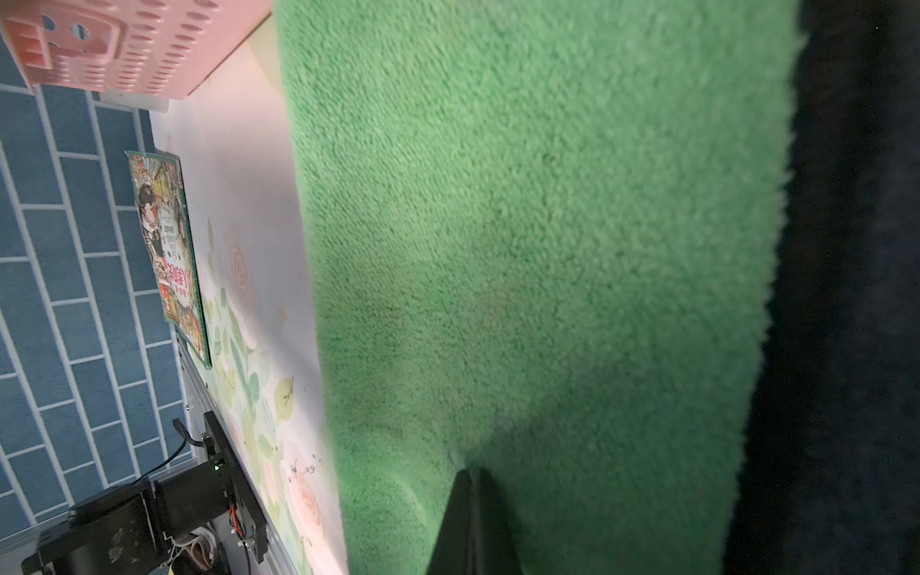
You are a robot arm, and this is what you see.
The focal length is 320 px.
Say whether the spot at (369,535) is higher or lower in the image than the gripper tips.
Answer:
Lower.
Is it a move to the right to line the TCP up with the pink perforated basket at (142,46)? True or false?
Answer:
False.
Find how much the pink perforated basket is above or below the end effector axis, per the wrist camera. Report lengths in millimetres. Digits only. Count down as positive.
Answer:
-122
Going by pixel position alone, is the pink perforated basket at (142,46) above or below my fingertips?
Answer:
Above.
